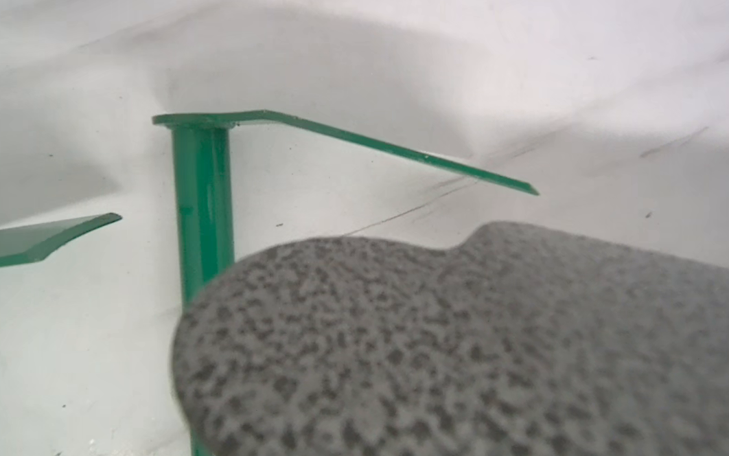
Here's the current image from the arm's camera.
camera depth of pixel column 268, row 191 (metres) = 0.201
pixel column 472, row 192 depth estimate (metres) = 0.233
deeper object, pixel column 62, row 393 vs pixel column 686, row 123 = pixel column 686, row 123
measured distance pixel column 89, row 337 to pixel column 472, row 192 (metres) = 0.185
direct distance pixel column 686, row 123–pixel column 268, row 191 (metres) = 0.226
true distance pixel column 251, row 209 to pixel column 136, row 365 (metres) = 0.081
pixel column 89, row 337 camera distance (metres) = 0.183
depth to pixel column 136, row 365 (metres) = 0.192
